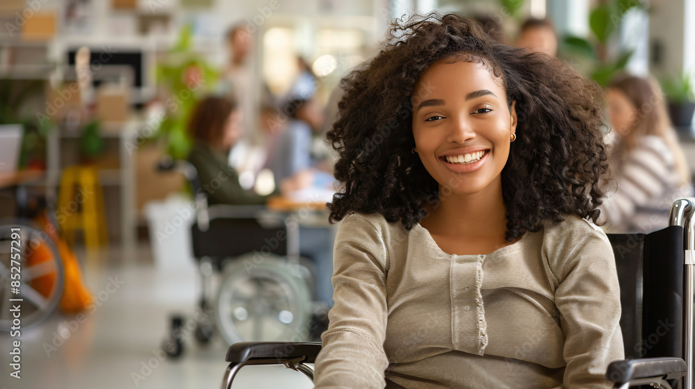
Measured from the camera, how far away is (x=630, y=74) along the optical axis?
308 cm

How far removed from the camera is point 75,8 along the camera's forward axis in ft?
23.5

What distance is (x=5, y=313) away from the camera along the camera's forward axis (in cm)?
346

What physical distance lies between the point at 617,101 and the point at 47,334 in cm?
295

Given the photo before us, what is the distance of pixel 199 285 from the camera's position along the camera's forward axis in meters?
4.66

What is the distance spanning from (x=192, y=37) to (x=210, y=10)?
47cm

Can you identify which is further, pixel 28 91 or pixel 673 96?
pixel 28 91

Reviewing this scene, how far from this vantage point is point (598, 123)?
1.33 metres

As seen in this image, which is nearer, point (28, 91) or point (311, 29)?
point (28, 91)

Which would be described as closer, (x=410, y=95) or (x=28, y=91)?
(x=410, y=95)

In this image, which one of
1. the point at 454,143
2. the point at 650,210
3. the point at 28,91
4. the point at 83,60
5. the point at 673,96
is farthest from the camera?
the point at 83,60

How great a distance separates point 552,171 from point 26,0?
22.0 ft

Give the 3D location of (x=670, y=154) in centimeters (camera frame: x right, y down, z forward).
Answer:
(133, -16, 281)

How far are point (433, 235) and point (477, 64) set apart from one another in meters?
0.32

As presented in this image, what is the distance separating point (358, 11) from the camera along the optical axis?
25.0 feet

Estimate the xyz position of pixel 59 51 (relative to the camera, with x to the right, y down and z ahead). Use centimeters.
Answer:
(-298, -148, 704)

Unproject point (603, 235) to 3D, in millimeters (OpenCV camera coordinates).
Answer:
(447, 71, 1189)

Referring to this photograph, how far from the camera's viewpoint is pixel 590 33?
458 cm

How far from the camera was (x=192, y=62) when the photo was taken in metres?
5.89

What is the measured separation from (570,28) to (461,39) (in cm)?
425

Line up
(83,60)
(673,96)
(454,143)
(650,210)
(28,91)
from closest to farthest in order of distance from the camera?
1. (454,143)
2. (650,210)
3. (673,96)
4. (28,91)
5. (83,60)

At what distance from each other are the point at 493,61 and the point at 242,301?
2.15 m

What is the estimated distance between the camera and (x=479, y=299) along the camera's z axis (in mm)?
1168
